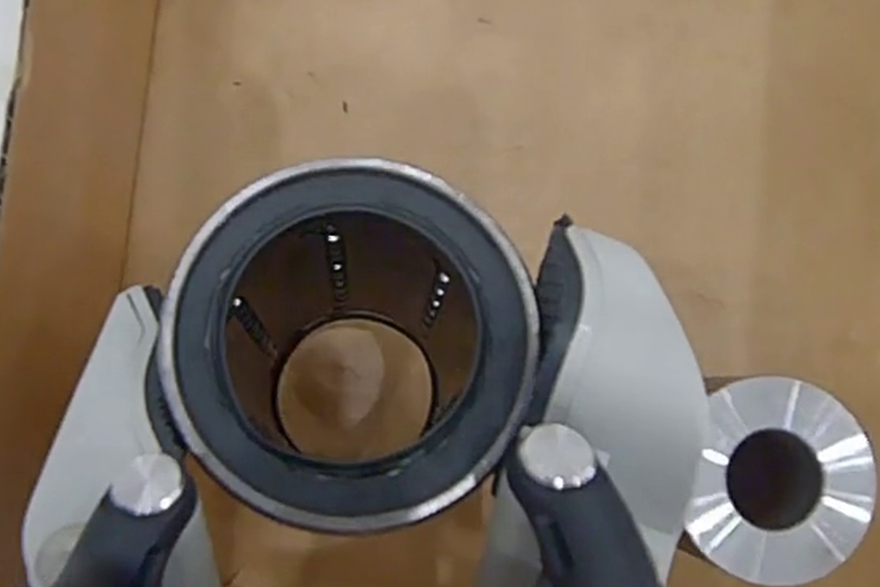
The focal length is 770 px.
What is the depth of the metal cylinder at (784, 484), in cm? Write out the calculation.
Actual size ≈ 3.7 cm
Endpoints: (766, 584), (804, 382)
Apparent size = √((804 − 766)² + (584 − 382)²) = 206 px
Distance = focal length × actual size / apparent size = 770 × 3.7 / 206 = 13.8 cm
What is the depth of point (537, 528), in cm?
8.5
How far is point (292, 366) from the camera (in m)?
0.187
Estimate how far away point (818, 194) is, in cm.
19.1
